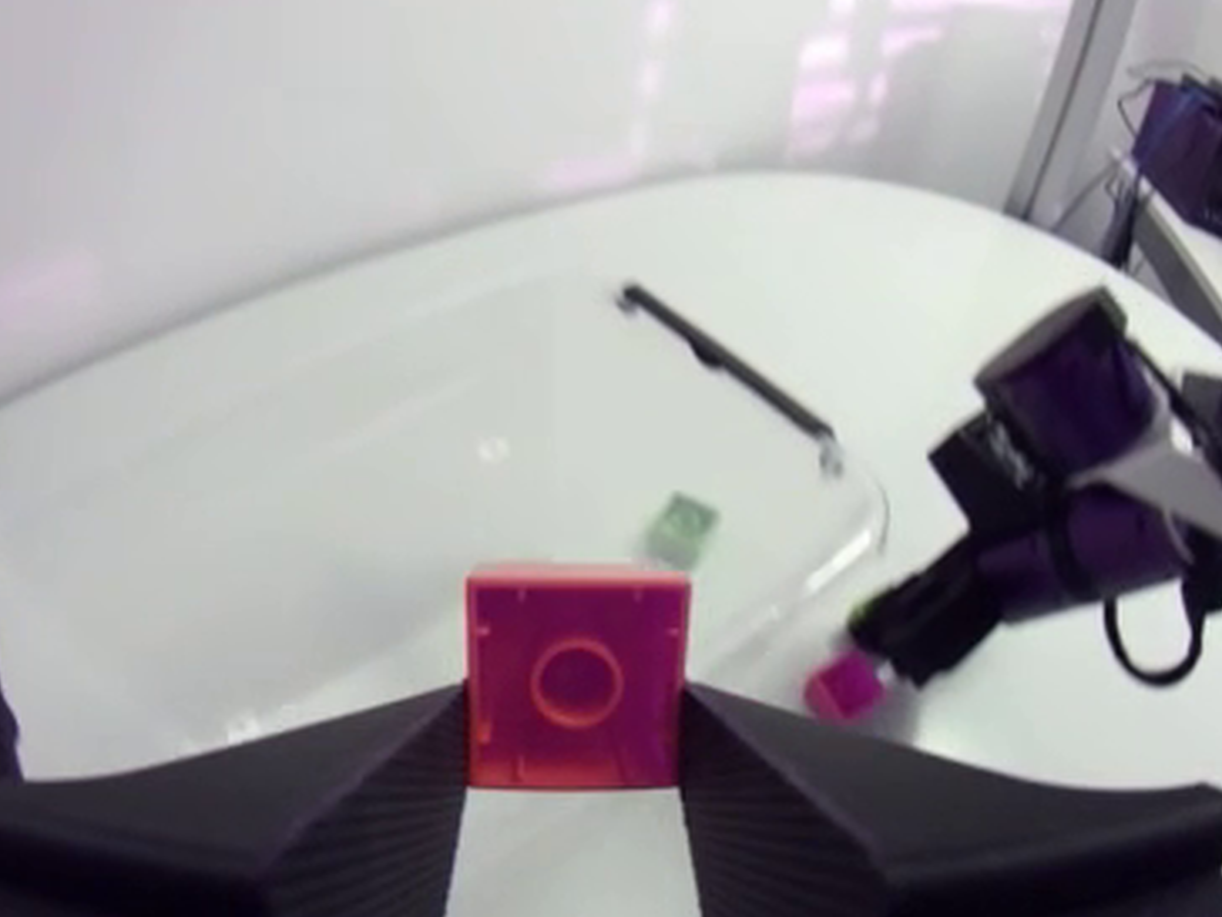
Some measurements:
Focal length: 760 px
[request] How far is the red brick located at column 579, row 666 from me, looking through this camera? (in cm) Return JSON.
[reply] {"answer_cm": 10.3}
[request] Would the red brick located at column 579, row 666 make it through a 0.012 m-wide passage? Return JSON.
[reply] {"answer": false}
